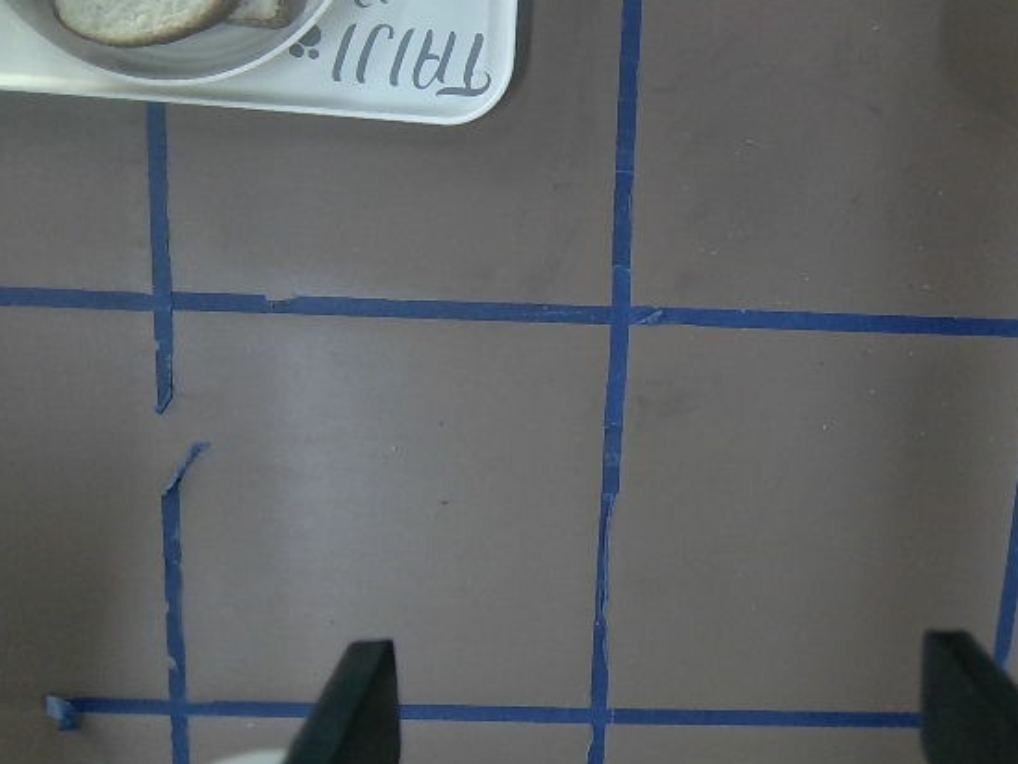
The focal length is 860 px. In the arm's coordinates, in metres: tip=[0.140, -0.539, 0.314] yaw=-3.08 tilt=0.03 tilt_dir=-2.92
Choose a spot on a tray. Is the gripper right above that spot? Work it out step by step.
Tray: pixel (414, 45)
Going straight down, the gripper lands at: (594, 388)
Offset right in the image ≈ -0.089 m
Offset up in the image ≈ 0.181 m
Image right, in the arm's axes = (cos(yaw), sin(yaw)) = (cos(-3.08), sin(-3.08)) = (-0.998, -0.062)
Image up, in the arm's axes = (-sin(yaw), cos(yaw)) = (0.062, -0.998)
Move = offset right × image right + offset up × image up = -0.089 × (-0.998, -0.062) + 0.181 × (0.062, -0.998) = (0.100, -0.175) m
Target = tip + move = (0.140, -0.539) + (0.100, -0.175) = (0.240, -0.714) m
Length of the move = √(0.100² + (-0.175)²) = 0.202 m
Lined up (within 0.02 m)? 0.202 ≥ 0.02, so no
